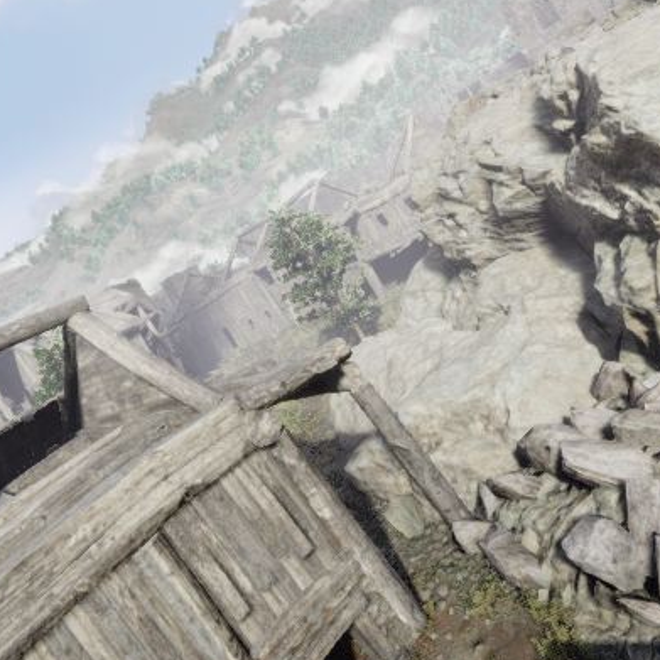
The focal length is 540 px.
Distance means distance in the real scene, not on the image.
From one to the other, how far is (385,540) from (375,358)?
7188 millimetres

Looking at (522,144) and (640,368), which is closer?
(640,368)

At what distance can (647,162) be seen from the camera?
9.17 m

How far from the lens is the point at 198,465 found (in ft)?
24.8

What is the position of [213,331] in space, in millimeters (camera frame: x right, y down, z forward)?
(-10754, -55, 49142)

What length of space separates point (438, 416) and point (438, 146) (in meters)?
9.02

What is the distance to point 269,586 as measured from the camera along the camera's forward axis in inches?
308

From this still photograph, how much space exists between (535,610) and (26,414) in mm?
11203

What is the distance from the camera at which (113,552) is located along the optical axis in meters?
6.66

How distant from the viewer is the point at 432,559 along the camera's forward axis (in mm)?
10635

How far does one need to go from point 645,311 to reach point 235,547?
25.0 ft

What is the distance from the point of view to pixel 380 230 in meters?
34.1

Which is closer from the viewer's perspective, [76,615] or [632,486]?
[76,615]

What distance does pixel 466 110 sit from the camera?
16.0 metres

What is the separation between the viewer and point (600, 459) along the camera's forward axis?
847cm

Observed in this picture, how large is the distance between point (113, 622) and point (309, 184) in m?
37.1

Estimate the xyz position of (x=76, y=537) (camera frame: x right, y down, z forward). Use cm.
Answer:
(-301, 242, 653)

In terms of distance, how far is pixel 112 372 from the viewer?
35.5ft

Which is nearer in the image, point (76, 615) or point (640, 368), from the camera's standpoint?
point (76, 615)

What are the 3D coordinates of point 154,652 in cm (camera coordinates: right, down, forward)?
(-212, 381, 680)

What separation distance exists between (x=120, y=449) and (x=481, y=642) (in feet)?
20.6

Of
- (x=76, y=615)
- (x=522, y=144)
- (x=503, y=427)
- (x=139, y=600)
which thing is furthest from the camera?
(x=522, y=144)

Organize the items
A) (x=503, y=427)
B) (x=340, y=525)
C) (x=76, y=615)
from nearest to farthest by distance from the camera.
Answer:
1. (x=76, y=615)
2. (x=340, y=525)
3. (x=503, y=427)
